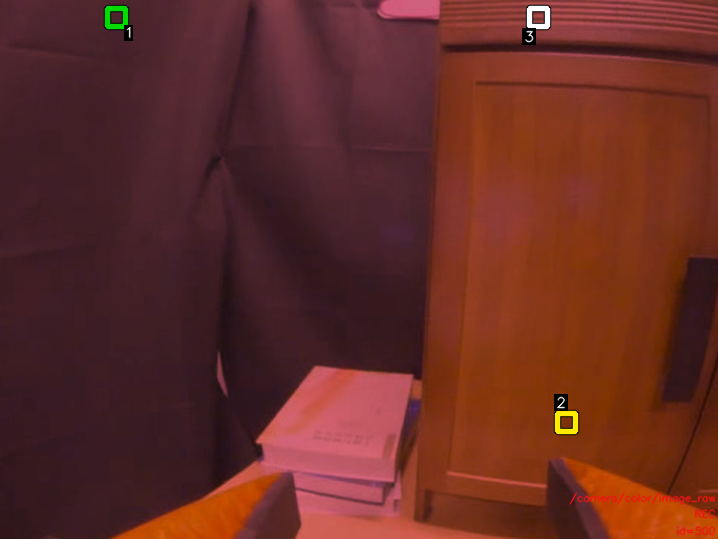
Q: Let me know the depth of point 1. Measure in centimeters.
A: 80.4 centimeters
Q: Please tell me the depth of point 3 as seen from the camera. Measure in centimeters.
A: 41.0 centimeters
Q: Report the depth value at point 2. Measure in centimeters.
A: 47.9 centimeters
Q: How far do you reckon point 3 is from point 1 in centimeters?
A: 89.5 centimeters
